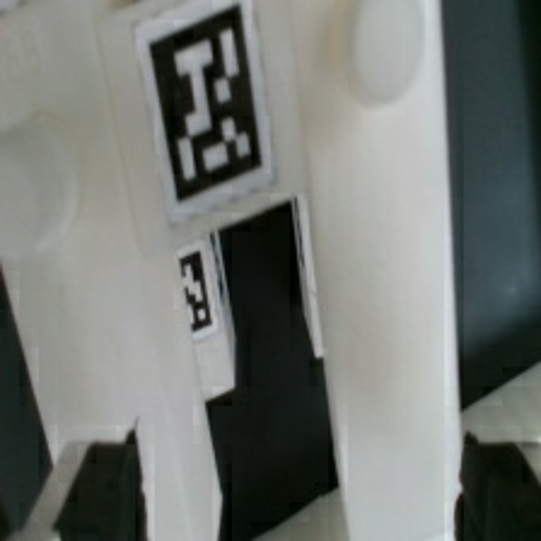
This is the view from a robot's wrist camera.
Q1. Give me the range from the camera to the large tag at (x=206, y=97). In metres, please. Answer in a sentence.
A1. The z-distance from the camera to the large tag at (x=206, y=97) is 0.08 metres.

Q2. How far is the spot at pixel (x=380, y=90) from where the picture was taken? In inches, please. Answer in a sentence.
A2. Seen from the camera, the spot at pixel (x=380, y=90) lies at a depth of 3 inches.

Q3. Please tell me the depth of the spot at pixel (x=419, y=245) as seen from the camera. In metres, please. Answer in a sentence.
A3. The spot at pixel (x=419, y=245) has a depth from the camera of 0.09 metres.

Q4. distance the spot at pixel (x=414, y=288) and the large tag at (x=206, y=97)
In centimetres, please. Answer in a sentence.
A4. Between the spot at pixel (x=414, y=288) and the large tag at (x=206, y=97), the distance is 6 centimetres.

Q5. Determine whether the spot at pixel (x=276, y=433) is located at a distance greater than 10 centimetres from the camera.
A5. Yes

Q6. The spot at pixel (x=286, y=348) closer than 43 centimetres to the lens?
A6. Yes

